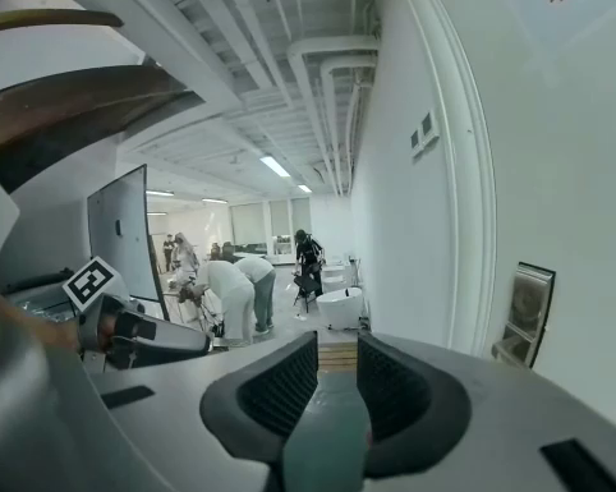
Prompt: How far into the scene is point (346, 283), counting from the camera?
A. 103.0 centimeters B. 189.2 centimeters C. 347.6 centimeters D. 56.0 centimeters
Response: C

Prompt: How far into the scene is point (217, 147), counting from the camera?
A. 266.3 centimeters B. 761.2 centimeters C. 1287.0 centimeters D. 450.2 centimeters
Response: A

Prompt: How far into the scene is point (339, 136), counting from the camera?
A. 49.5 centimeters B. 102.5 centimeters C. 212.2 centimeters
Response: C

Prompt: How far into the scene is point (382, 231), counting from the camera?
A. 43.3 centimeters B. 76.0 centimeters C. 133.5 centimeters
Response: C

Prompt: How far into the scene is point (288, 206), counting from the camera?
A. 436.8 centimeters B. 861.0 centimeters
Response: A

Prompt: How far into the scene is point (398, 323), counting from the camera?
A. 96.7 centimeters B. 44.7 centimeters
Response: A

